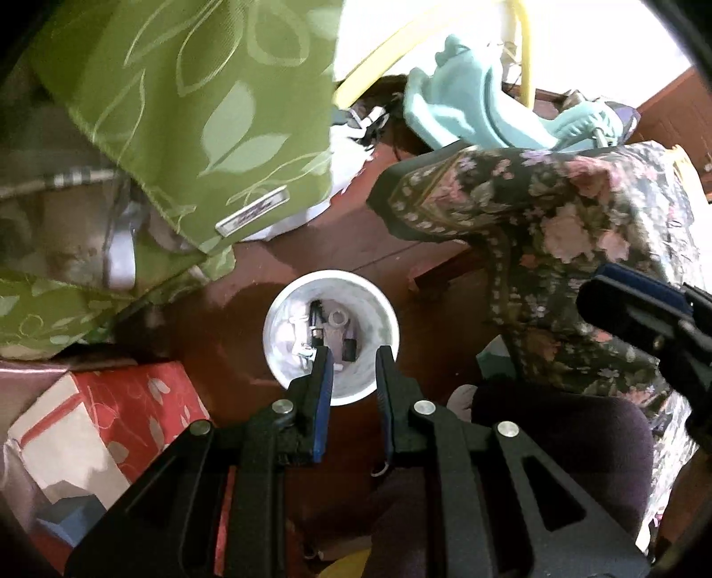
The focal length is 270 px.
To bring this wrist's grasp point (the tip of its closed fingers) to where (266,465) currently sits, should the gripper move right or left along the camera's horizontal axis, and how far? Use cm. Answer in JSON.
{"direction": "left", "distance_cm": 2.1}

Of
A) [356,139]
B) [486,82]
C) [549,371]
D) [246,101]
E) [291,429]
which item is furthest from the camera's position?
[356,139]

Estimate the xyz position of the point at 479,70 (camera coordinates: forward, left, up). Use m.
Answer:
(0.404, -0.267, 0.468)

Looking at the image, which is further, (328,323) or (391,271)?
(391,271)

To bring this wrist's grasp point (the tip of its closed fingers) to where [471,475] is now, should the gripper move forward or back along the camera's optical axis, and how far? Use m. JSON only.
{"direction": "back", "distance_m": 0.082}

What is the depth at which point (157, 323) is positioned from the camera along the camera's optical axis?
1.577 ft

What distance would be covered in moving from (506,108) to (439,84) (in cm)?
18.5

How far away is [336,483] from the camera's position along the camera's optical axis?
501 millimetres

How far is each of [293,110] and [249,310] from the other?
47.0 cm

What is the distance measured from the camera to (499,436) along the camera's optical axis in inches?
2.39

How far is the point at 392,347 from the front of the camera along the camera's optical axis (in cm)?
37.2

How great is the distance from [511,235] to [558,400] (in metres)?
0.222

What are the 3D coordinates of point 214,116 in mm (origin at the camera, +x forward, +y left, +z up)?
(95, 65, 78)

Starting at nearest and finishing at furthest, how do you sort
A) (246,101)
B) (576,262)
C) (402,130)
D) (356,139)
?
(246,101)
(576,262)
(356,139)
(402,130)

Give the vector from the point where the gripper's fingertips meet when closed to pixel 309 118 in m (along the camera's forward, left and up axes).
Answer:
(0.007, 0.028, 0.134)

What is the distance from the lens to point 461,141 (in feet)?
0.781

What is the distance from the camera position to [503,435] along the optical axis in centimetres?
6.1

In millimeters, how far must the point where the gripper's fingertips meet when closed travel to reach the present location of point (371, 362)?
318

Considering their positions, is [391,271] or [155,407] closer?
[155,407]

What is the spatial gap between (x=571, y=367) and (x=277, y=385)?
0.510 m

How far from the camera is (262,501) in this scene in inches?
1.68

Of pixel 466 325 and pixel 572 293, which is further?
pixel 466 325

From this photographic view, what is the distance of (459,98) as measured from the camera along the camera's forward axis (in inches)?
19.59

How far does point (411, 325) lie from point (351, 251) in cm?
20.8

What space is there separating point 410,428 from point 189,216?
0.169 m

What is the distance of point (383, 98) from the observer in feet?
2.200

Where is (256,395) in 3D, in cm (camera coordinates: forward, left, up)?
(50.4, 20.4, -22.1)
